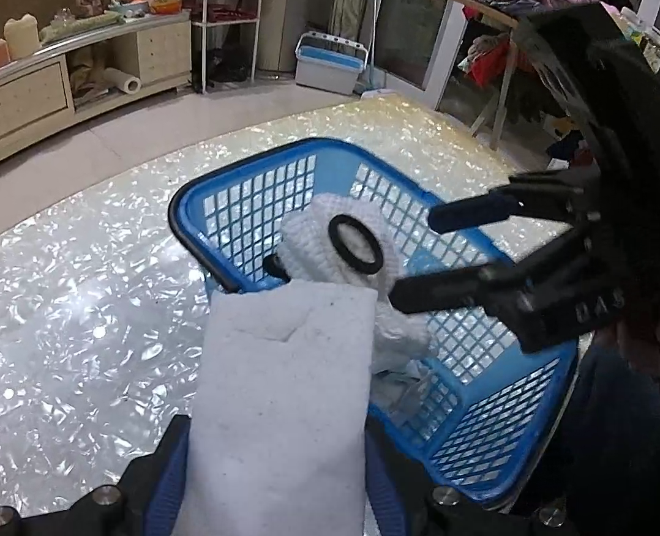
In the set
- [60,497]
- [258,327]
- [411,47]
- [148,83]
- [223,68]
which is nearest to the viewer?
[258,327]

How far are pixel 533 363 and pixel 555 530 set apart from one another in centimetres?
21.6

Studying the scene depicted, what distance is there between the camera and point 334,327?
0.12 meters

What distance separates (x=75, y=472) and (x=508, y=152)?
7.350 feet

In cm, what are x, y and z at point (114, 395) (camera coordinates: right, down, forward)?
(-17.3, 10.0, 25.4)

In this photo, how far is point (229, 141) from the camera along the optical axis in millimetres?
525

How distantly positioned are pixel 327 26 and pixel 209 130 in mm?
1063

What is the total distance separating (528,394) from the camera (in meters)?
0.23

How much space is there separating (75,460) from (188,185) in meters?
0.23

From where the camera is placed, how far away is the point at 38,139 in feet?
3.65

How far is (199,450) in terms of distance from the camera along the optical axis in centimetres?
9.8

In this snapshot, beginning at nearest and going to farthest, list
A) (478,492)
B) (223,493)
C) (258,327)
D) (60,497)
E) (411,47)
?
(223,493) → (258,327) → (478,492) → (60,497) → (411,47)

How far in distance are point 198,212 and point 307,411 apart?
0.17 m

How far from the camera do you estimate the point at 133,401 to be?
25.5cm

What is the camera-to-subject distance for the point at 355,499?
0.307ft

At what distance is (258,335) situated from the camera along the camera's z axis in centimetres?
11.8

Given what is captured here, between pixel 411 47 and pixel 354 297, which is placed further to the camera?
pixel 411 47

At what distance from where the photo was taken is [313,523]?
0.09 m

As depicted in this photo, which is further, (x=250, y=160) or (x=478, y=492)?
(x=250, y=160)

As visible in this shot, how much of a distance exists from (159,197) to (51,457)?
31.7cm

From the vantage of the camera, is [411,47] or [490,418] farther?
[411,47]

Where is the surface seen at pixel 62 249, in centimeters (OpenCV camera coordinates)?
(-28.9, -3.1, 33.7)

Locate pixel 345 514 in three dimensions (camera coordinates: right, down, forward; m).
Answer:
(0.007, 0.070, 0.091)
